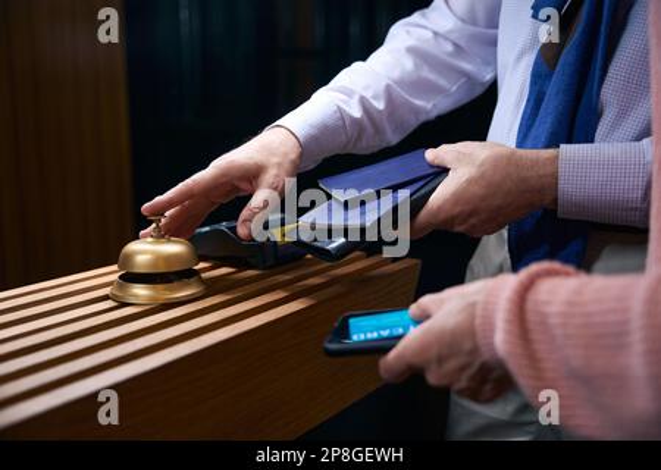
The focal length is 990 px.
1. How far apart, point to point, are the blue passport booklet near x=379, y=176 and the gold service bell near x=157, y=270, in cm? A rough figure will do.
That's roughly 22 cm.
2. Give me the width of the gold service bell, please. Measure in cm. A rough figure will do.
Somewhere near 8 cm.
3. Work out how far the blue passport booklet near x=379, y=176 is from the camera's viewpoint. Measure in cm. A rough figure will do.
Estimated at 92 cm.
